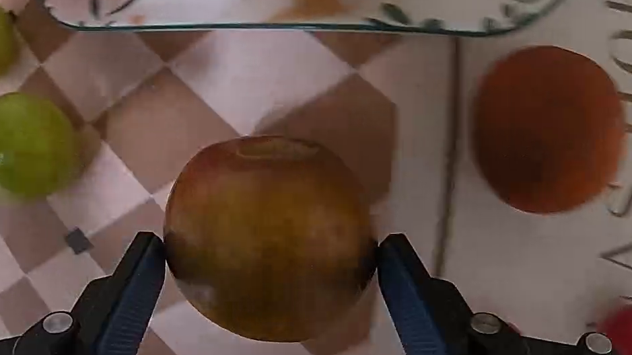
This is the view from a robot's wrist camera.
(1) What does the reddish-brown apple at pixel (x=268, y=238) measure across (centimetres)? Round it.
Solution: 6
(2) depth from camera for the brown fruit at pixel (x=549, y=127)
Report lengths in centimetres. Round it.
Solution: 10
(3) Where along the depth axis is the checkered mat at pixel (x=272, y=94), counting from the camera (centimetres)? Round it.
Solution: 17
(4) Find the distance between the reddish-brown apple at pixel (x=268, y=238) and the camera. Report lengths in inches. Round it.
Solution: 4
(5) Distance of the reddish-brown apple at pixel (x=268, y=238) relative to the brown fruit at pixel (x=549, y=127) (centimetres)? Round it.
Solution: 8
